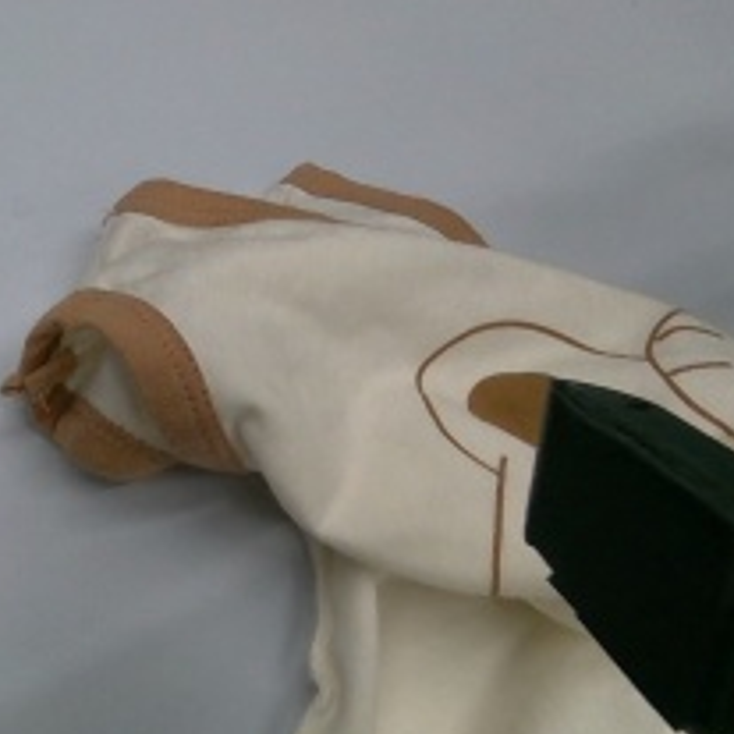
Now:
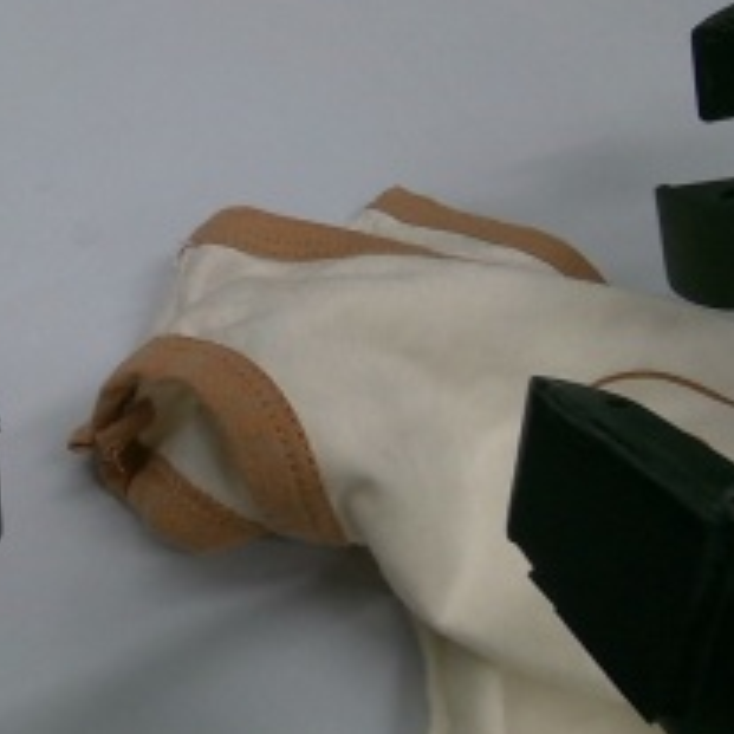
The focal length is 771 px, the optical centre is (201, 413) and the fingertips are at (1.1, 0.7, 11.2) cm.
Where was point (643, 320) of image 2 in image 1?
[512, 277]
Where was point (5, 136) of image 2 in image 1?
out of view
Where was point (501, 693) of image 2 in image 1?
[376, 594]
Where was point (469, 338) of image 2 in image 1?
[354, 291]
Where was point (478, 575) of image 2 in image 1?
[358, 493]
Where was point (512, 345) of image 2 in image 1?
[393, 298]
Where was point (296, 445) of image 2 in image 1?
[191, 378]
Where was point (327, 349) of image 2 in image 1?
[224, 298]
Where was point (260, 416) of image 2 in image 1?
[161, 355]
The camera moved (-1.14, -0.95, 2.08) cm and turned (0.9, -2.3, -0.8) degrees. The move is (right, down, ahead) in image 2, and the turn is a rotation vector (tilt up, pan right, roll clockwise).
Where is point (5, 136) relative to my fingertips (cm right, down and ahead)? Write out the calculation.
Same point in image 1: out of view, so can't triangulate
Estimated depth ≈ 20.7 cm
Right of the camera = (x - centre x) · depth / focal length = (5 - 201) · 20.7 / 771 = -5.3 cm
Down from the camera = (y - centre y) · depth / focal length = (136 - 413) · 20.7 / 771 = -7.4 cm
From the fingertips = (right, down, depth) - fingertips = (-5.3, -7.4, 20.7) - (1.1, 0.7, 11.2) = (-6.4, -8.1, 9.5) cm
Between the fingers? no
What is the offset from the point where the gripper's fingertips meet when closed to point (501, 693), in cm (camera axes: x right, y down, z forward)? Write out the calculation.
Same point in image 1: (376, 594)
Lens distortion: small
Corrected for the turn = (376, 594) rotated by (-0.9, 2.3, 0.8) degrees = (407, 611)
Parallax in x = 407 - 501 = -94 px
Pixels from centre = 407 - 201 = 206 px
Depth = (focal length · move right - pixels from centre · move ahead) / parallax = (771 · (-1.14) - 206 · 2.08) / (-94) = (-878.94 - 428.48) / (-94) = -1307.42 / (-94) = 13.9 cm
Right of the camera = (x - centre x) · depth / focal length = (501 - 201) · 13.9 / 771 = 5.4 cm
Down from the camera = (y - centre y) · depth / focal length = (693 - 413) · 13.9 / 771 = 5.0 cm
From the fingertips = (right, down, depth) - fingertips = (5.4, 5.0, 13.9) - (1.1, 0.7, 11.2) = (4.3, 4.3, 2.7) cm
Between the fingers? no
